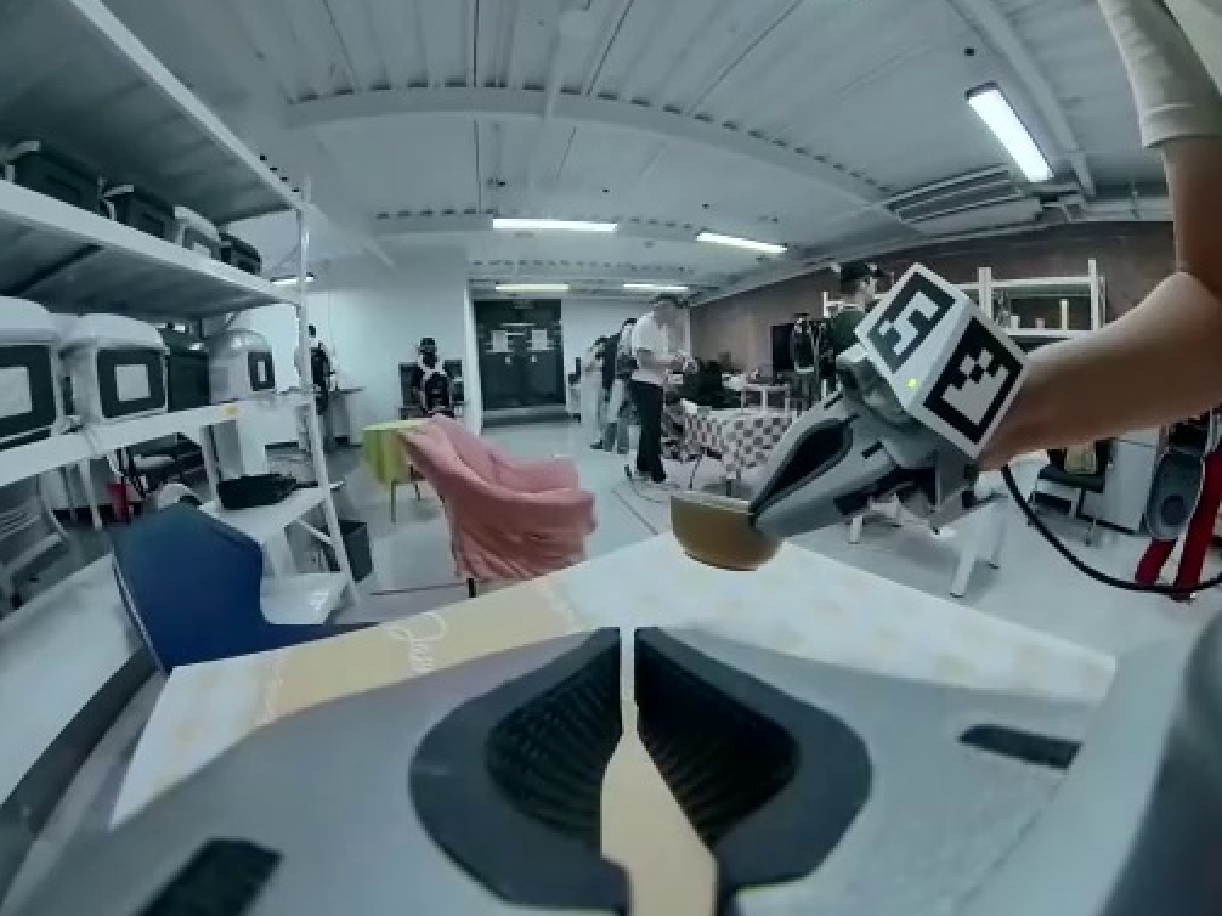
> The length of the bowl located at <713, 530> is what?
8.5 centimeters.
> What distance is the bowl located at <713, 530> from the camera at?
26.8 centimeters.
